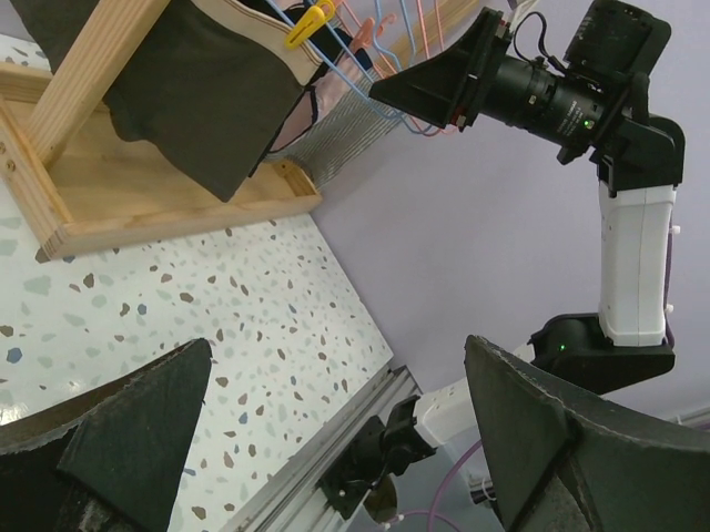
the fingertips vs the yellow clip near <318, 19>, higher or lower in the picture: lower
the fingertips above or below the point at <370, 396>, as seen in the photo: above
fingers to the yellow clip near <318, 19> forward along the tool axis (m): 0.356
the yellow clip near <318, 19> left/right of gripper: left
